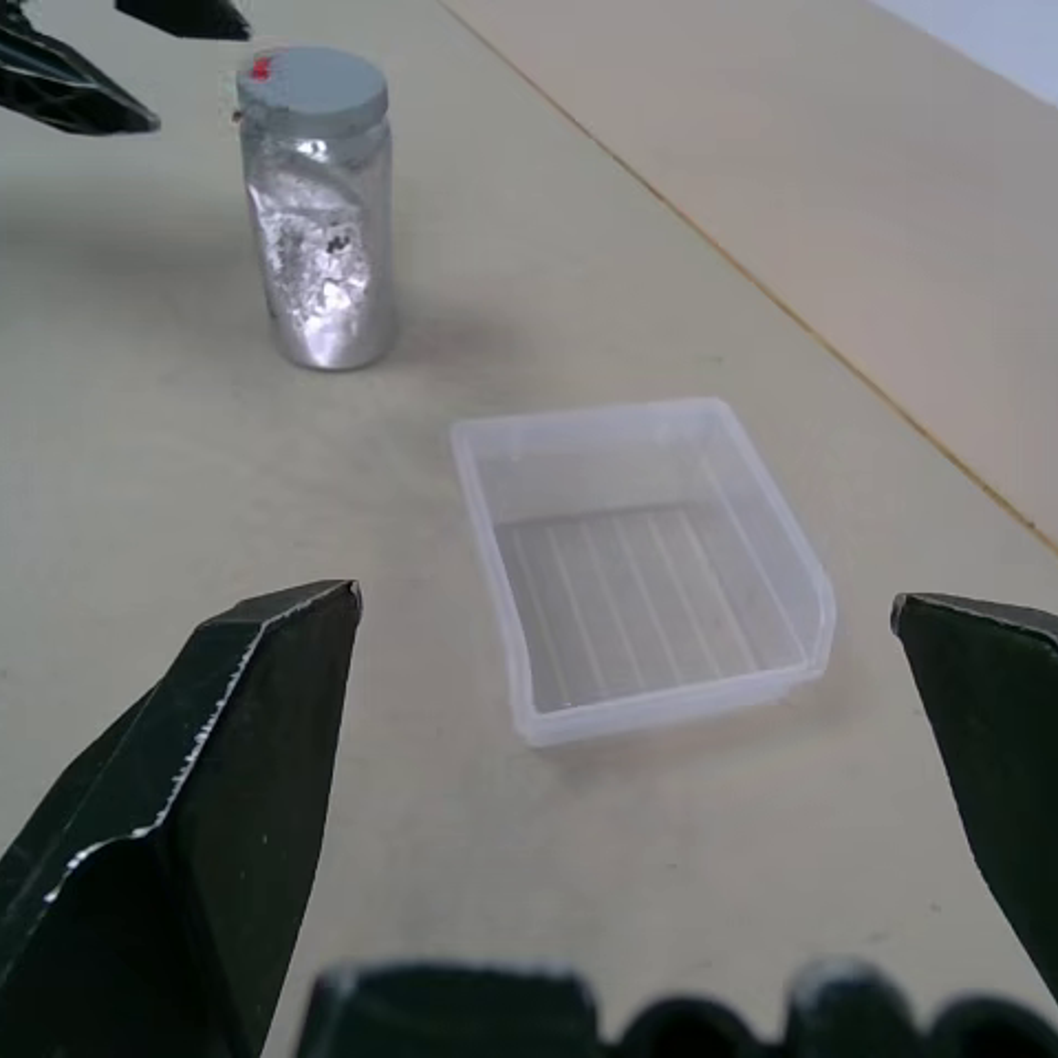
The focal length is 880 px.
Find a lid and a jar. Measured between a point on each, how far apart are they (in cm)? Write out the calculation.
Lid: at (322, 89), depth ≈ 29.0 cm
Jar: at (314, 131), depth ≈ 28.7 cm
Offset across the image ≈ 1.6 cm
Depth offset = 29.0 - 28.7 = 0.3 cm
Distance = sqrt(offset across the image^2 + depth offset^2) = sqrt(1.6^2 + 0.3^2) = 1.6 cm
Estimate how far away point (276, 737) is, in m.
0.07
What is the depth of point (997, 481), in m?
0.36
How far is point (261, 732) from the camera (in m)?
0.07
